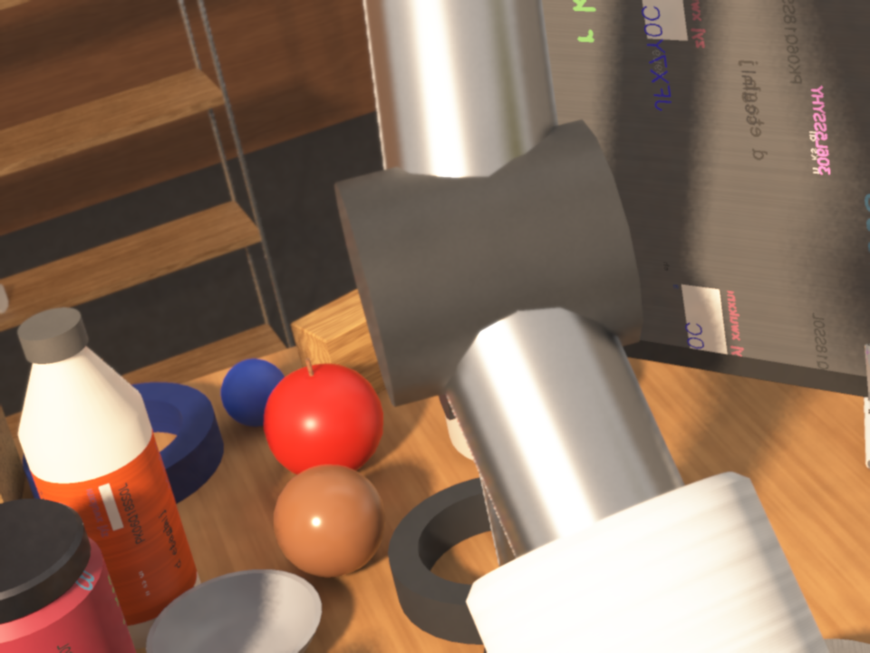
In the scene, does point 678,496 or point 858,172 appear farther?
point 858,172

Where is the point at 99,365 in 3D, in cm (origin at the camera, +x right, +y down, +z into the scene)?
(-15.9, 1.8, 83.2)

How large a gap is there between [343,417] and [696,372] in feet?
0.682

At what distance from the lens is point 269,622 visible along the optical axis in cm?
86.9

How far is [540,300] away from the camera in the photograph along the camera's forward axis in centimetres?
40.4

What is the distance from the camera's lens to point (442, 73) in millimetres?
411

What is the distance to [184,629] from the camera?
0.866 meters

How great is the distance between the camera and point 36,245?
3642 mm

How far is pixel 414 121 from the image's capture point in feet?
1.358

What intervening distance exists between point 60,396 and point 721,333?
306 mm

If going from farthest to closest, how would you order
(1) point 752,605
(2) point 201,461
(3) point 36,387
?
(2) point 201,461, (3) point 36,387, (1) point 752,605

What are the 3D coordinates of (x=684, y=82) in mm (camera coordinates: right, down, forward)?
(104, -101, 731)

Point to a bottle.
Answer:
(103, 466)

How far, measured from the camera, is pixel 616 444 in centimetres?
39.9

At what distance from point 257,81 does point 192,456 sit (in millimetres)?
2891

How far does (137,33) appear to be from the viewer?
3661 mm

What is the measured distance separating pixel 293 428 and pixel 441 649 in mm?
168

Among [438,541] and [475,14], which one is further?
[438,541]
